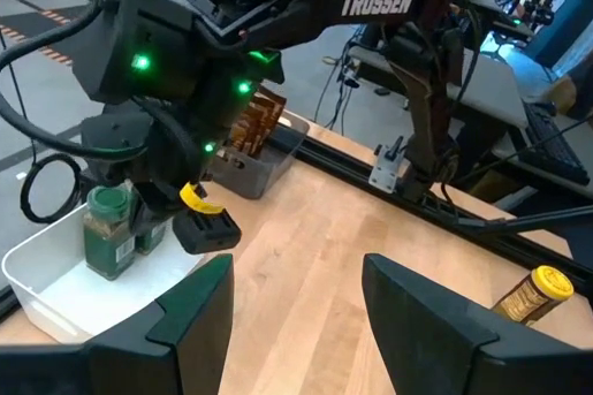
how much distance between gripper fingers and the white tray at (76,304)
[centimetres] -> About 37.6 centimetres straight-line.
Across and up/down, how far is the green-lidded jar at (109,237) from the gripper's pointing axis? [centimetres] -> You'd move 17.2 centimetres to the left and 10.5 centimetres down.
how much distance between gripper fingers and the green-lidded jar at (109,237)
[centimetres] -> About 33.1 centimetres straight-line.
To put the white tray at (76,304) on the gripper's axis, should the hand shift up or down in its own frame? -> For pointing at the white tray at (76,304), the required vertical shift in the gripper frame is down.
